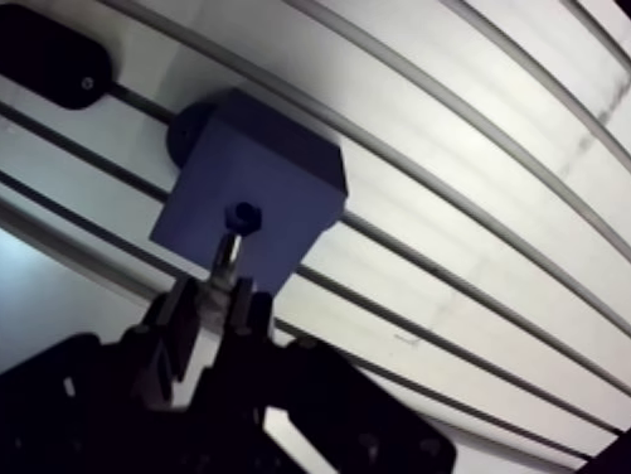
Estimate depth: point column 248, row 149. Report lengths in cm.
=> 21.8cm
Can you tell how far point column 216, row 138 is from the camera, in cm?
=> 21.4cm
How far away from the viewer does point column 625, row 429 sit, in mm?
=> 439mm
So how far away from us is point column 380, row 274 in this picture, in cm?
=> 33.4cm
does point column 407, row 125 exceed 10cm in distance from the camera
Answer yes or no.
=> Yes
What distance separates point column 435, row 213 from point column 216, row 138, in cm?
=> 16.0cm
